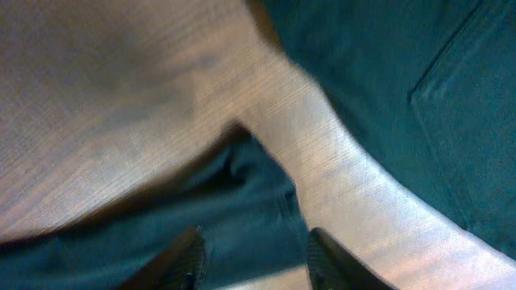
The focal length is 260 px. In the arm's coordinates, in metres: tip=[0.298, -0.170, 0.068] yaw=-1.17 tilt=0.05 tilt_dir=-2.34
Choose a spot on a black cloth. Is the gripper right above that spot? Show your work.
Black cloth: pixel (239, 202)
Where the gripper would land: (254, 145)
Offset right in the picture ≈ -0.010 m
Offset up in the picture ≈ -0.042 m
Picture right, in the arm's axes = (cos(yaw), sin(yaw)) = (cos(-1.17), sin(-1.17)) = (0.390, -0.921)
Picture up, in the arm's axes = (-sin(yaw), cos(yaw)) = (0.921, 0.390)
Move = offset right · picture right + offset up · picture up = -0.010 · (0.390, -0.921) + (-0.042) · (0.921, 0.390) = (-0.043, -0.007) m
New position = tip + move = (0.298, -0.170) + (-0.043, -0.007) = (0.255, -0.177) m
Distance to move = √((-0.043)² + (-0.007)²) = 0.044 m
Lined up (within 0.02 m)? 0.044 ≥ 0.02, so no
